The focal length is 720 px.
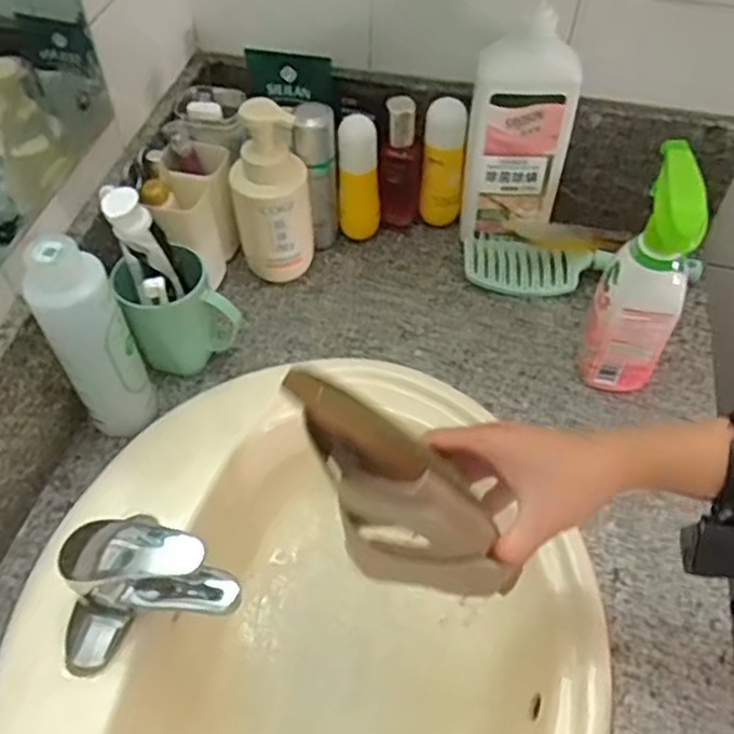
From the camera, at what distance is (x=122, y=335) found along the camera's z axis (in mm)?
596

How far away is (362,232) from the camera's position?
0.815 m

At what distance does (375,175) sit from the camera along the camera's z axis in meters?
0.762

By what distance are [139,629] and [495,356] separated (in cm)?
41.2

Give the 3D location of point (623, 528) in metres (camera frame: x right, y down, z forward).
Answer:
(0.221, 0.139, 0.621)

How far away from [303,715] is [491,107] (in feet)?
1.884

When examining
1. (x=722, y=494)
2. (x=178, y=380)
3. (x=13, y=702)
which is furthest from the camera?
(x=178, y=380)

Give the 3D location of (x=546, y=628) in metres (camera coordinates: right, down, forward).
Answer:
(0.149, 0.218, 0.599)

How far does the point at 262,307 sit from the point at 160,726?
0.408 metres

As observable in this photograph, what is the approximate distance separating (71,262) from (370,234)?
0.367 m

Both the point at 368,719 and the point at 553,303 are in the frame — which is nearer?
the point at 368,719

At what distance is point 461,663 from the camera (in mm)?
635

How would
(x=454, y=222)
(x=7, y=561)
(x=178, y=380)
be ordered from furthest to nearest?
(x=454, y=222), (x=178, y=380), (x=7, y=561)

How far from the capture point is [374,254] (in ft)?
2.684

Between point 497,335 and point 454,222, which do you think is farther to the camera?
point 454,222

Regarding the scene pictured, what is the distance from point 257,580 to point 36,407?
25.8 centimetres

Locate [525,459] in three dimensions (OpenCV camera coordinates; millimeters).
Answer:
(98, 57, 445)

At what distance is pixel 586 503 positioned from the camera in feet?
1.412

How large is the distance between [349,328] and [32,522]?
0.347 m

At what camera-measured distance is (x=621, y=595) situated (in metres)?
0.583

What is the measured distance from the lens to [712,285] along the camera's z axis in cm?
88.2

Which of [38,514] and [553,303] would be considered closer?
[38,514]

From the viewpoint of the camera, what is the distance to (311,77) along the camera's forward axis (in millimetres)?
722
